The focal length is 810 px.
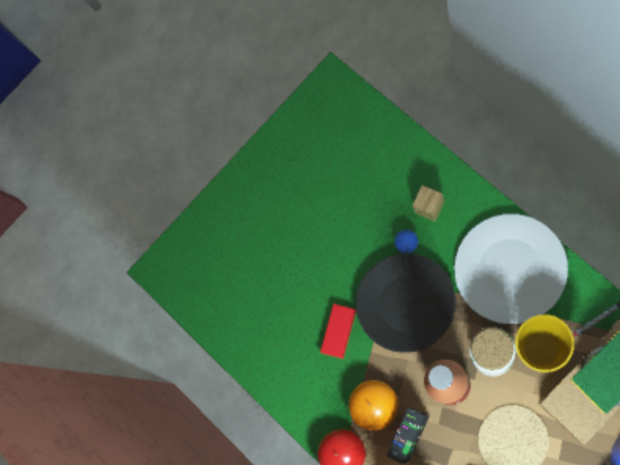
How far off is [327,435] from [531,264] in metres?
0.411

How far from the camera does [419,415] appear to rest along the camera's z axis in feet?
3.720

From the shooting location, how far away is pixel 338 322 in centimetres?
126.9

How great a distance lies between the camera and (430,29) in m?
2.030

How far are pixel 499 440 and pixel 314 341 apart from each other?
1.078 ft

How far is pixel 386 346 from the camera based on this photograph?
48.78 inches

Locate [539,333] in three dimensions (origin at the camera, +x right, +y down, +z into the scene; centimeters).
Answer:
(35.2, 15.6, 120.7)

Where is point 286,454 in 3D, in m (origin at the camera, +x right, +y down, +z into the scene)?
(-0.054, 0.518, 1.866)

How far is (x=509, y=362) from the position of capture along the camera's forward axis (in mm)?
1102

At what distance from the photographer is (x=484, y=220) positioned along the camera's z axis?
49.40 inches

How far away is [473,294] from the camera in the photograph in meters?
1.236

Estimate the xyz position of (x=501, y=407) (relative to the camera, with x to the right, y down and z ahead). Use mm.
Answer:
(291, 266, 1195)

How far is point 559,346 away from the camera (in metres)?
1.188

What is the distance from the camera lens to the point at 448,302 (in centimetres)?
123.8
